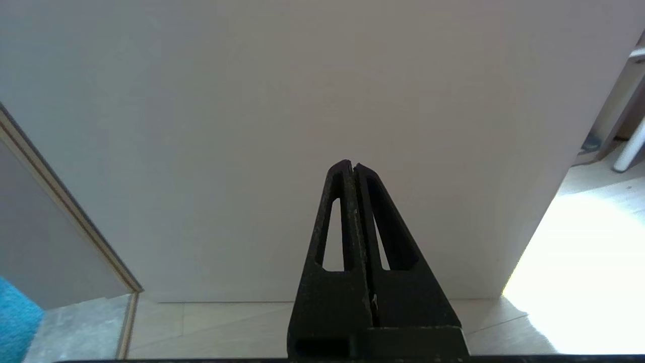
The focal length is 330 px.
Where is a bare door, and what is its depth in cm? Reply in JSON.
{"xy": [323, 100], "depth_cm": 48.3}
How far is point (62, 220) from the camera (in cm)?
68.1
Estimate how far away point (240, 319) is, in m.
0.848
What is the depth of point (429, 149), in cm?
53.9
